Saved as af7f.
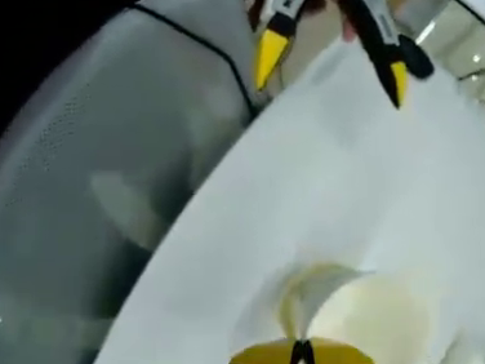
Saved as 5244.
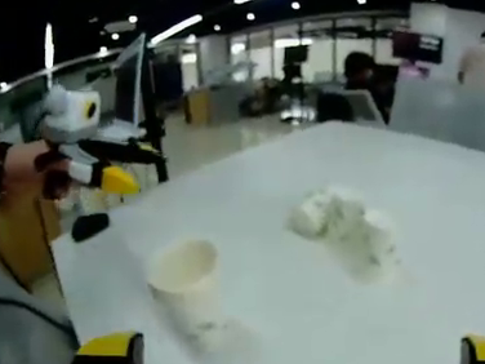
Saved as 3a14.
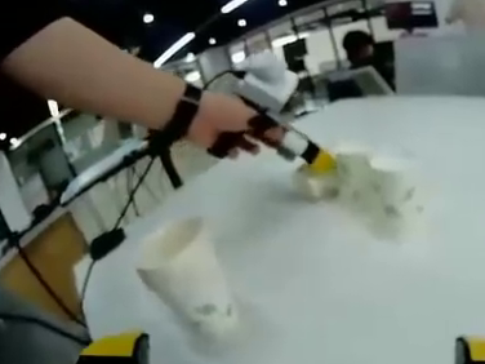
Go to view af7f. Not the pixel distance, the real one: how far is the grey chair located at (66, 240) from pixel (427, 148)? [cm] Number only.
44.3
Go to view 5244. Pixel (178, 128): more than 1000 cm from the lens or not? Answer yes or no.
no
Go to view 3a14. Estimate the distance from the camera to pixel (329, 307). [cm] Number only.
21.5
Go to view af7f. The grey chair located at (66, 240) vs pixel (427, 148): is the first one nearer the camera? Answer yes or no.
yes
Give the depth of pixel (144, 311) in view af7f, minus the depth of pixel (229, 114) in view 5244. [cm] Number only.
-503.5
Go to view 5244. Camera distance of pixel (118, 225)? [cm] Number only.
54.8
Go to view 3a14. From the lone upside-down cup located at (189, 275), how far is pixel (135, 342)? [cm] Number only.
10.5
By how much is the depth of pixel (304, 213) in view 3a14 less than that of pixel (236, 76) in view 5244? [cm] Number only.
517.8
